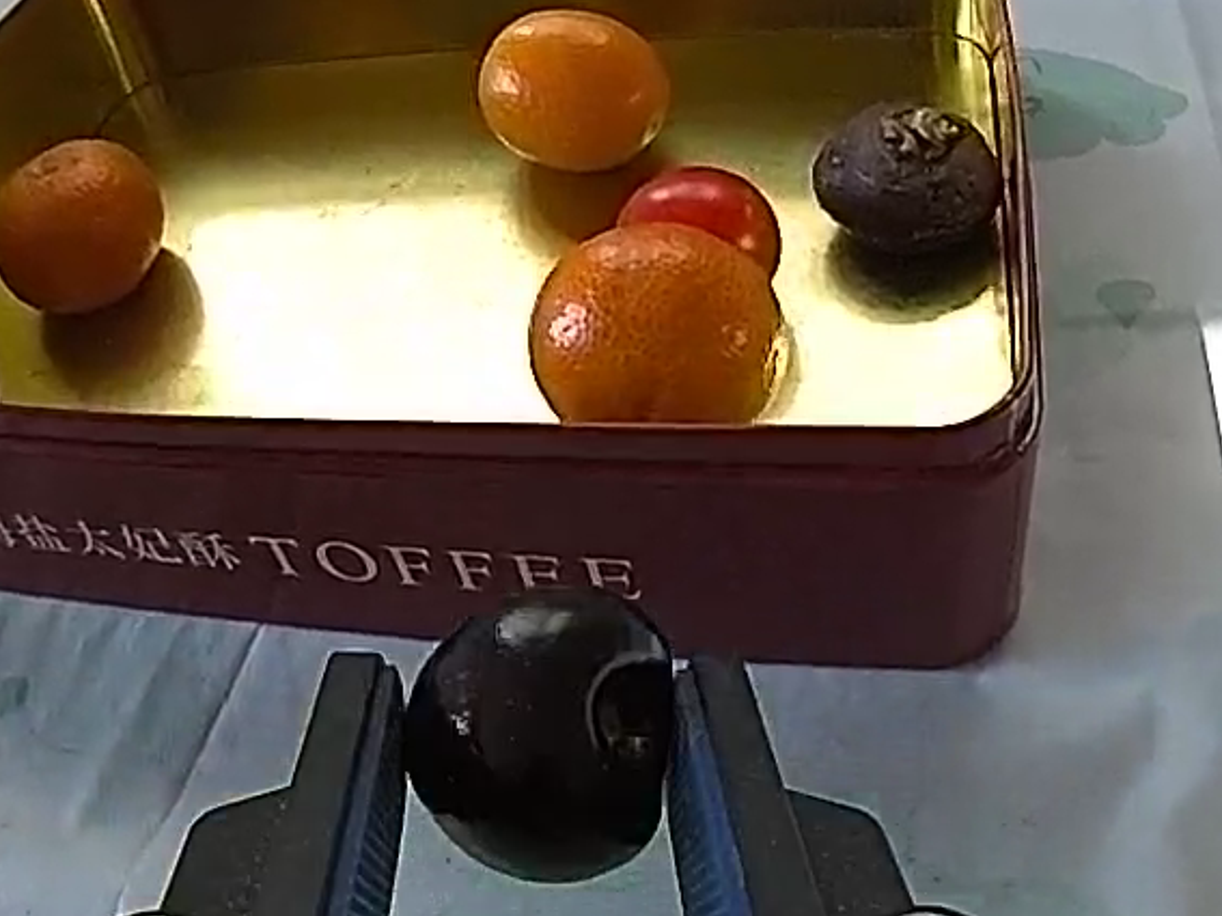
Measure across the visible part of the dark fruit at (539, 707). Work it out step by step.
Actual span ≈ 2.6 cm
Edge pixels: (539, 593), (539, 880)
Apparent span = 880 − 593 = 287 px
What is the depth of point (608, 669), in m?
0.112
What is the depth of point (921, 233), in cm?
24.2
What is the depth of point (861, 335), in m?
0.239
